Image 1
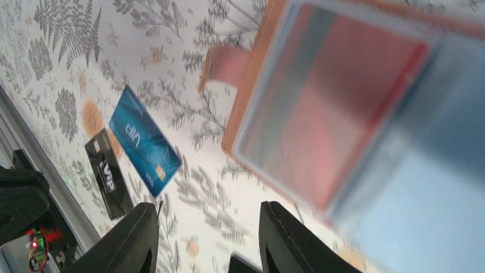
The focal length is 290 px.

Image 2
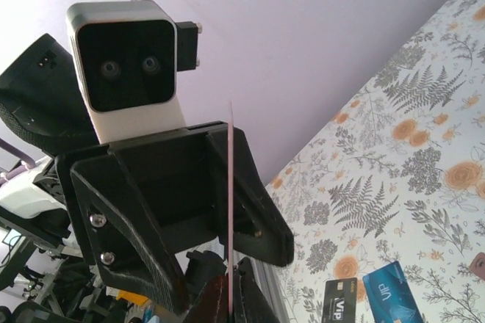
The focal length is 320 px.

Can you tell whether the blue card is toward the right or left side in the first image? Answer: Left.
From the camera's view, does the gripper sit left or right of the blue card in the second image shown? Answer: Left.
